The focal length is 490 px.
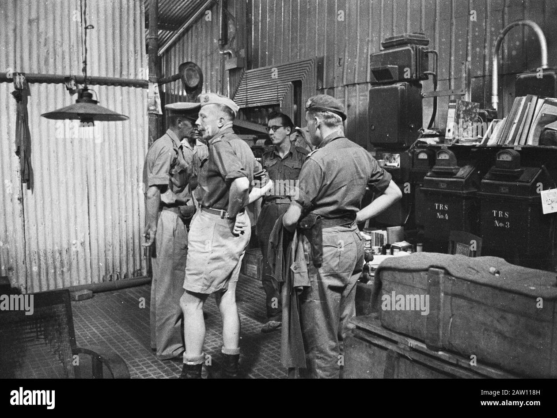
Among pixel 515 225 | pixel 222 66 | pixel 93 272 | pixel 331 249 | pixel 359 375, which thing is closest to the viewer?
pixel 359 375

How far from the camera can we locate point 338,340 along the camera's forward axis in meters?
3.22

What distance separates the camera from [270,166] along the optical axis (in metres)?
5.16

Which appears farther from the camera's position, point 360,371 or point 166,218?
point 166,218

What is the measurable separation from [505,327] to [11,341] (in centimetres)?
233

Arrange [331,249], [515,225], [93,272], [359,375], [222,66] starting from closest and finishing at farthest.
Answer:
1. [359,375]
2. [331,249]
3. [515,225]
4. [93,272]
5. [222,66]

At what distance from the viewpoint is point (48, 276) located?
18.4 ft

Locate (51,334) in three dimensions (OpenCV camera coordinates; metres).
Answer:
(-1.22, 0.68, 2.65)

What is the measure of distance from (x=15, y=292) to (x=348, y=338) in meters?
2.01

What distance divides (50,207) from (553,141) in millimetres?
5019

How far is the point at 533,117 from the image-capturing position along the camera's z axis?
143 inches

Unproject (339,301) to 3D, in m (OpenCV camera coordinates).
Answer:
(0.39, 0.59, 3.17)

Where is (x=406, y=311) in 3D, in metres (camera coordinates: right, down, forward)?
(0.60, 0.48, 2.32)

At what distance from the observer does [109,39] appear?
19.1 ft

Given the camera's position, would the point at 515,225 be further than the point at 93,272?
No

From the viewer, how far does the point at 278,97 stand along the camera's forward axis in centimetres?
702

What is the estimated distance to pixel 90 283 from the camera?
5.85 meters

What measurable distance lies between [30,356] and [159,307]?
5.32 ft

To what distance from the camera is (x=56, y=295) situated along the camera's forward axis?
2.83 m

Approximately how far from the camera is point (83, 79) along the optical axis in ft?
18.5

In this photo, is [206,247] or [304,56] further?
[304,56]

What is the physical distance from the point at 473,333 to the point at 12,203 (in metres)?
5.04
